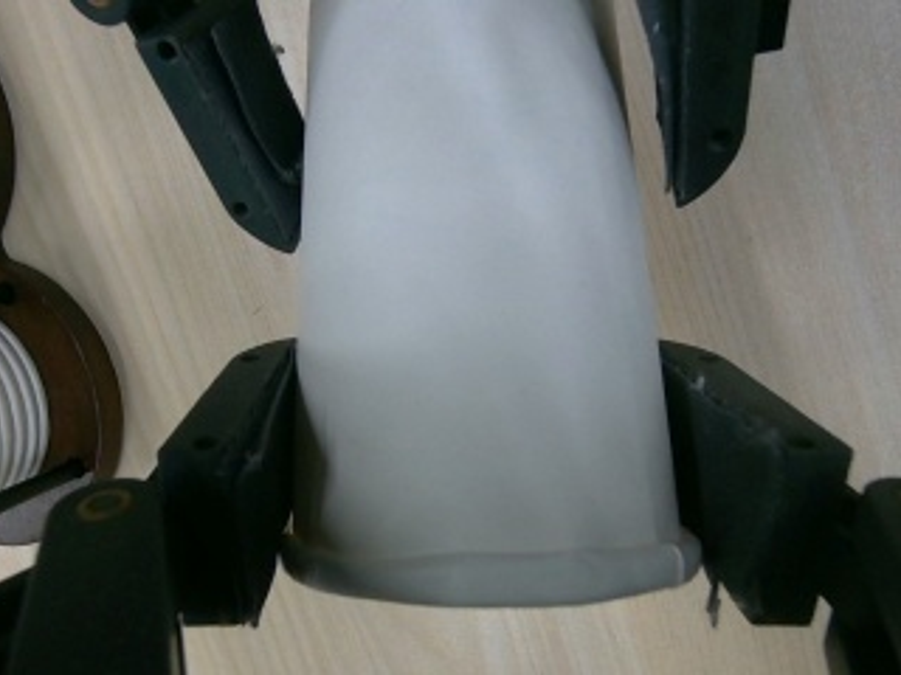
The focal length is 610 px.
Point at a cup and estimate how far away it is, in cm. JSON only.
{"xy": [474, 338], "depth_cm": 6.5}
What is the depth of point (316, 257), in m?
0.076
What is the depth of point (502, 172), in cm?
6.9
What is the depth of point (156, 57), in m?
0.086
